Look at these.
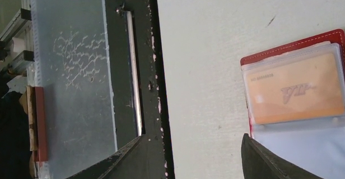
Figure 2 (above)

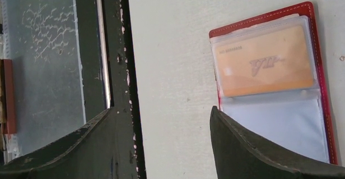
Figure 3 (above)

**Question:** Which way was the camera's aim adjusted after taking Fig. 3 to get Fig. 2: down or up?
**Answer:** Up.

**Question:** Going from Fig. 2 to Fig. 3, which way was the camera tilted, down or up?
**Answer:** Down.

